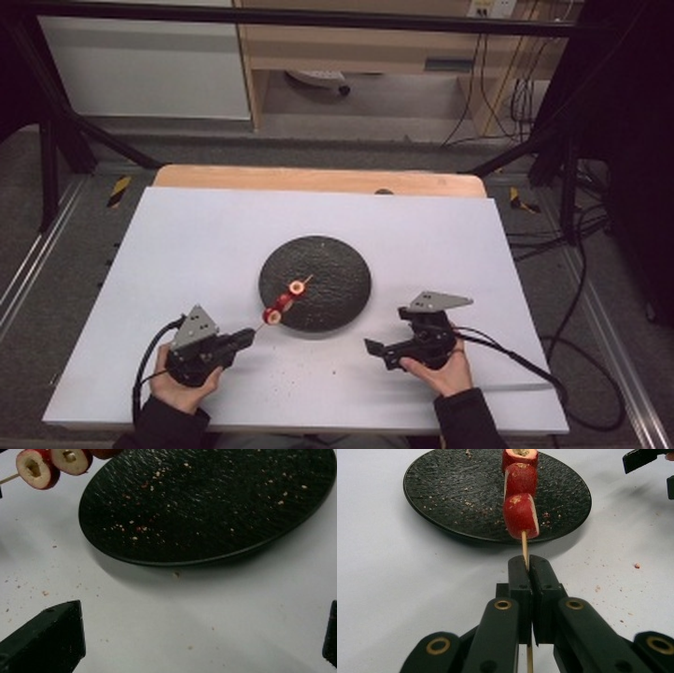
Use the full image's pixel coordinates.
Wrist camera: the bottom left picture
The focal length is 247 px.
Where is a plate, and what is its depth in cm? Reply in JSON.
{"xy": [207, 502], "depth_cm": 20.0}
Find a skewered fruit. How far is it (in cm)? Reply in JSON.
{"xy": [58, 462], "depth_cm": 18.1}
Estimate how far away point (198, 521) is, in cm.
18.6
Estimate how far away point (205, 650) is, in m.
0.137
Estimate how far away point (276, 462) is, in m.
0.202
